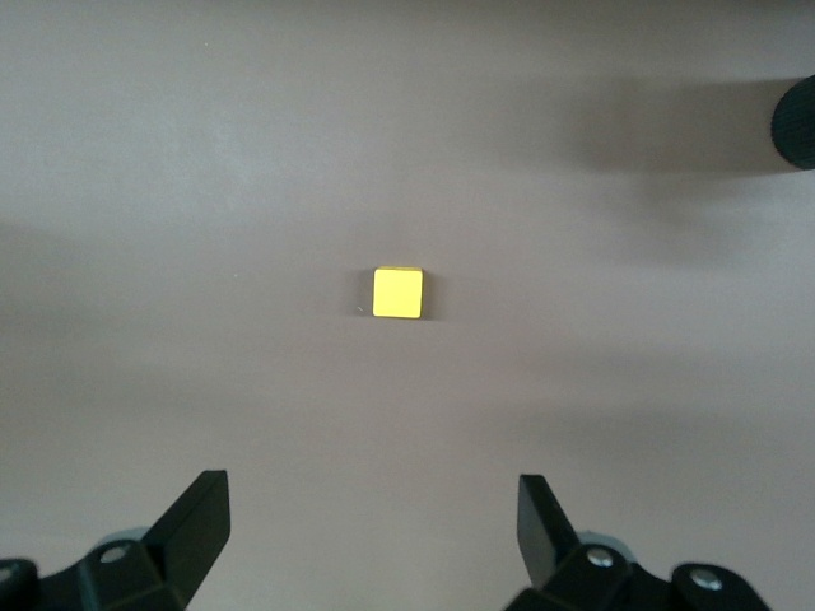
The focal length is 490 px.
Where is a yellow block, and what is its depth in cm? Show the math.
Location: (397, 285)
Endpoints: (397, 267), (397, 317)
Apparent span = 317 - 267 = 50 px
Actual span ≈ 5.2 cm
Depth = focal length · actual span / apparent span = 490 · 5.2 / 50 = 51.0 cm
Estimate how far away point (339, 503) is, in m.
0.609
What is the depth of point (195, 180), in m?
0.558
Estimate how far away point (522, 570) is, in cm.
60.9
